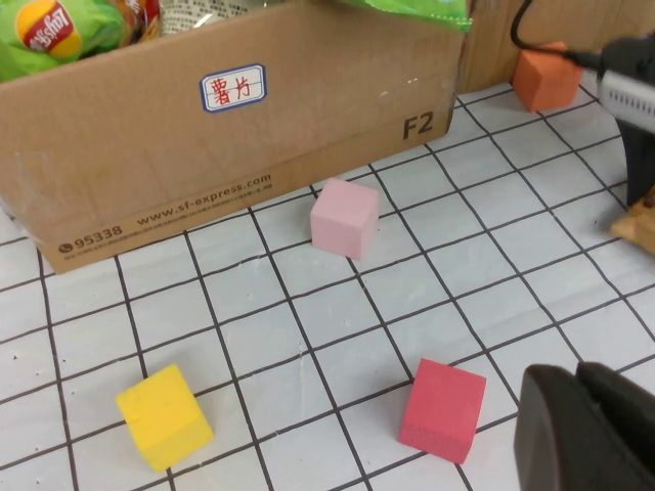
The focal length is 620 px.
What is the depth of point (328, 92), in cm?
38.9
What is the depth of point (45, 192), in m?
0.355
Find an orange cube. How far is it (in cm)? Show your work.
Location: (544, 78)
Edges: (514, 77), (578, 91)
Apparent size = sqrt((578 - 514)**2 + (91 - 77)**2) = 66 px
Physical size ~ 5.1 cm
Depth = focal length * physical size / apparent size = 620 * 5.1 / 66 = 47.9 cm
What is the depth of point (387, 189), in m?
0.457
